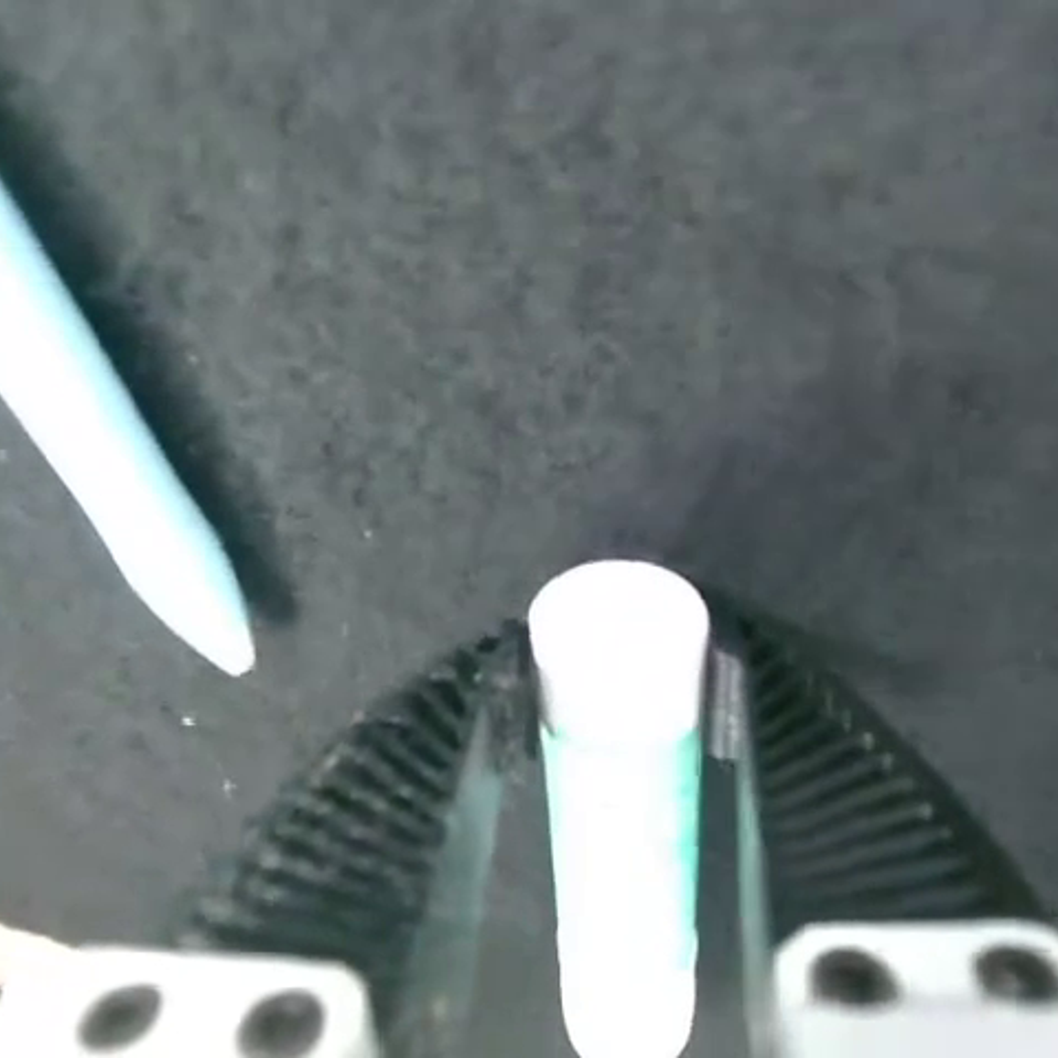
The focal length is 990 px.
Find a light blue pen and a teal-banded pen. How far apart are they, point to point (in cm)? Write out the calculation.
Light blue pen: at (56, 378), depth ≈ 12.2 cm
Teal-banded pen: at (620, 849), depth ≈ 13.5 cm
Gap in the image plane ≈ 9.3 cm
Depth gap = 13.5 - 12.2 = 1.3 cm
Total distance = √(gap in the image plane² + depth gap²) = √(9.3² + 1.3²) = 9.4 cm
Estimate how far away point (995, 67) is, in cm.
8.7
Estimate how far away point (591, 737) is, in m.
0.122
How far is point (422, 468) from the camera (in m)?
0.126
